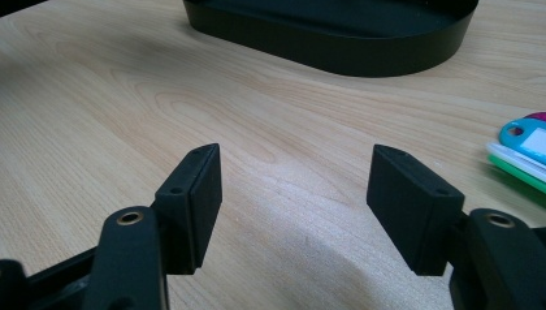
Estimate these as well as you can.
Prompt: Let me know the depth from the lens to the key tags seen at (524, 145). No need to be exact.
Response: 0.15 m

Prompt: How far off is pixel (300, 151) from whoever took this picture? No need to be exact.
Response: 0.17 m

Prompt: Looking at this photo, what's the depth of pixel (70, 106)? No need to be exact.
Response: 0.23 m

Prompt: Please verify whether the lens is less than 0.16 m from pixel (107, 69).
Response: no

